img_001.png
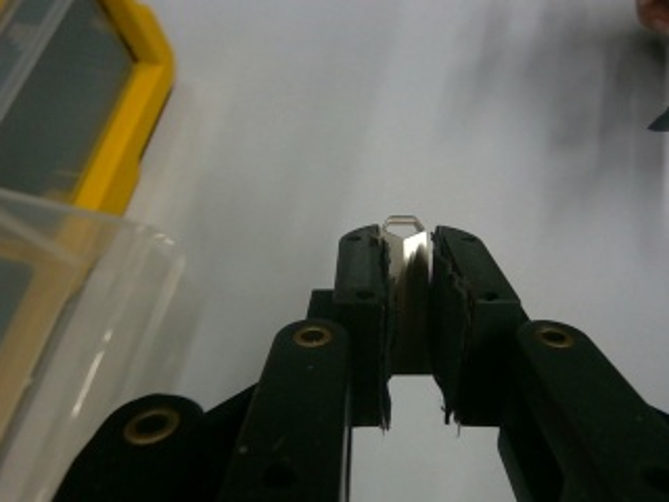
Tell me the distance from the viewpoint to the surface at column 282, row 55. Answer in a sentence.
That's 11.7 inches.
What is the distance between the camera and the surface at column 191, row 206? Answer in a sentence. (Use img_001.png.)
The camera is 10.3 inches from the surface at column 191, row 206.
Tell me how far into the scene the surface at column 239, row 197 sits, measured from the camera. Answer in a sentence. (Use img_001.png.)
The camera is 10.3 inches from the surface at column 239, row 197.
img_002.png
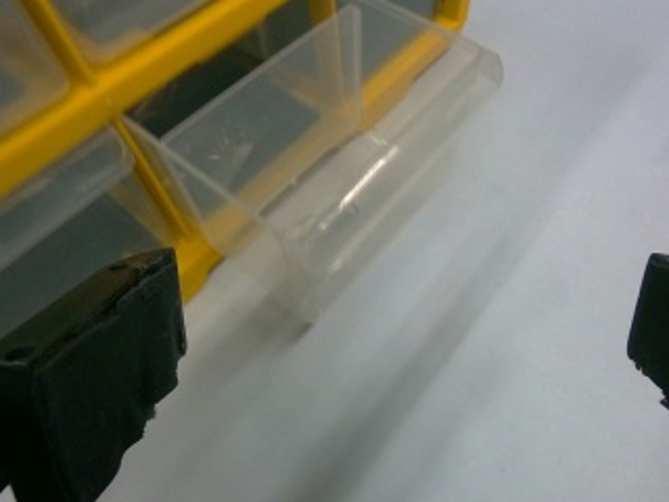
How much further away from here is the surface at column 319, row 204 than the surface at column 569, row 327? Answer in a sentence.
I'd say 1.9 inches.
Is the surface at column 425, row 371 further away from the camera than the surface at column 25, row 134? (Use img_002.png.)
Yes.
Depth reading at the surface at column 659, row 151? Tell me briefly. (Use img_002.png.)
Depth: 10.8 inches.
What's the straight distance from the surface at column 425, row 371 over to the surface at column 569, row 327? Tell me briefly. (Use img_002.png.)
Somewhere around 3.1 inches.
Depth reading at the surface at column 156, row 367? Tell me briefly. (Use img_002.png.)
Roughly 3.1 inches.
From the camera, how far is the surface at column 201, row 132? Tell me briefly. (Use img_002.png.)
Close to 7.1 inches.
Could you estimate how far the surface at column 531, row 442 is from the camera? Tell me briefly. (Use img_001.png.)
2.6 inches.
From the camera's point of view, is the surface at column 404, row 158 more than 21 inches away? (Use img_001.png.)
No.
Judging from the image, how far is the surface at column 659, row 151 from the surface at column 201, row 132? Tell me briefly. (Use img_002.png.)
Best guess: 10.9 inches.
